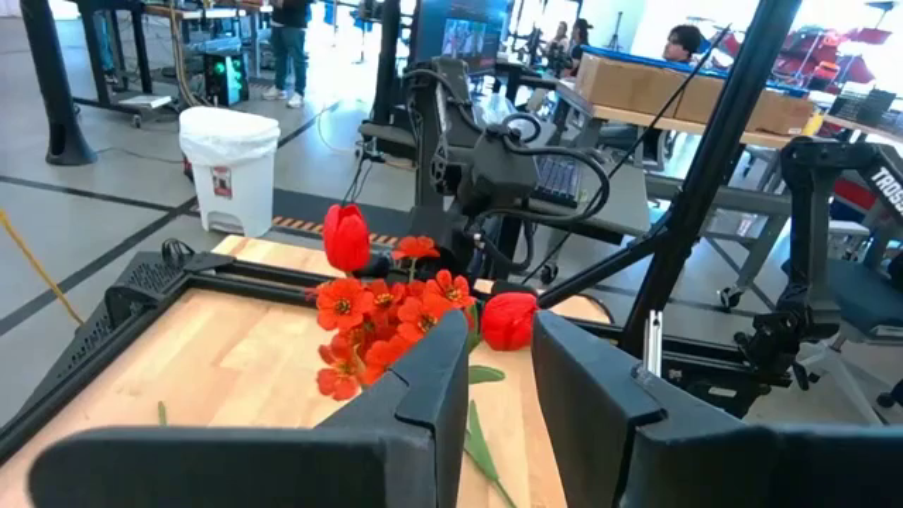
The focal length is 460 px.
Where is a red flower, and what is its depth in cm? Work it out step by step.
Location: (346, 234)
Opposite edges: (323, 238), (368, 238)
Span in pixels = 368 − 323 = 45 px
Physical span ≈ 3.0 cm
Distance from the camera = focal length × physical span ÷ span in pixels = 460 × 3.0 ÷ 45 = 30.7 cm
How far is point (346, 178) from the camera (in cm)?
337.4
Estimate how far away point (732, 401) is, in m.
0.805
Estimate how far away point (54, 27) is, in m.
2.568
